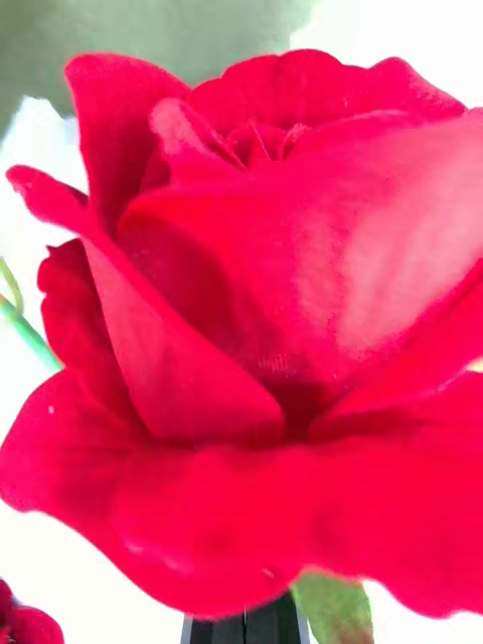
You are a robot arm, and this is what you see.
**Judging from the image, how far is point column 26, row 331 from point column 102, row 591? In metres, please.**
roughly 0.104 m

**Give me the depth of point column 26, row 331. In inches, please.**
Roughly 4.7 in.

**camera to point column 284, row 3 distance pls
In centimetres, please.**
That's 8.3 cm.

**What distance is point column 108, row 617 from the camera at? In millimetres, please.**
Estimated at 152 mm.

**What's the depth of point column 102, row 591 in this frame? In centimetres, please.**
I'd say 14.8 cm.

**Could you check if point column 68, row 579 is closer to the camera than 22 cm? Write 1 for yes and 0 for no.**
1

